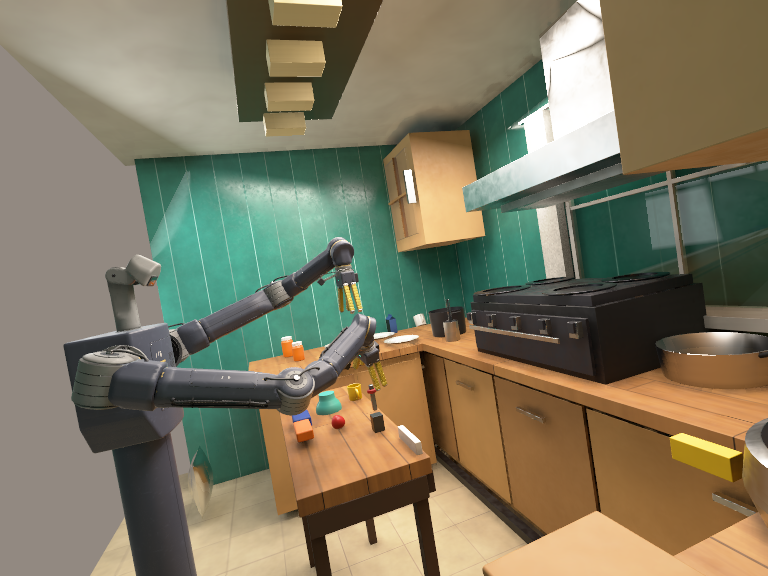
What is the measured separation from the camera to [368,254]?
3472 millimetres

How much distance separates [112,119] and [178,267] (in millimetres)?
1092

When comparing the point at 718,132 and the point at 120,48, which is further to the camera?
the point at 120,48

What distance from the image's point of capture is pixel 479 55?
223.6cm

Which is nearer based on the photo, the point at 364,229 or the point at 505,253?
the point at 505,253

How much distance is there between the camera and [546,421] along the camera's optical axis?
5.570 ft

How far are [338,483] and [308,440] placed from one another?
375mm

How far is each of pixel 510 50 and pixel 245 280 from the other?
7.933ft

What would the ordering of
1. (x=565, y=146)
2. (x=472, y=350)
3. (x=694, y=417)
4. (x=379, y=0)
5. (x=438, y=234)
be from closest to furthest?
(x=694, y=417) < (x=379, y=0) < (x=565, y=146) < (x=472, y=350) < (x=438, y=234)

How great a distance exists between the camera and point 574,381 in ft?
4.866

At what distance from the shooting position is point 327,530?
3.566ft

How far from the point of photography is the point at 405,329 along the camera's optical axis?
3.441m

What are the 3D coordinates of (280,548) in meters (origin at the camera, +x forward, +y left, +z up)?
(2.186, 0.575, -1.447)

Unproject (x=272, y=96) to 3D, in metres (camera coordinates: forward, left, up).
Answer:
(1.687, 0.478, 0.821)

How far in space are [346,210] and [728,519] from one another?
2.968 metres

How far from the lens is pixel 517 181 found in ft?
5.792

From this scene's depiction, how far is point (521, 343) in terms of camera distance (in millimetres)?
1785

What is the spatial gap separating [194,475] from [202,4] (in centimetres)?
254.5

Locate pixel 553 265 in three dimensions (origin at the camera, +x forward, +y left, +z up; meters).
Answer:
(2.447, -1.054, 0.140)

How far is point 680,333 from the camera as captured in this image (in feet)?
4.965

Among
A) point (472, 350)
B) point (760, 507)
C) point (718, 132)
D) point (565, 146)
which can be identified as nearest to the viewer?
point (718, 132)

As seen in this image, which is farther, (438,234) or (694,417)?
(438,234)

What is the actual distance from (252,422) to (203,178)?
1966 mm
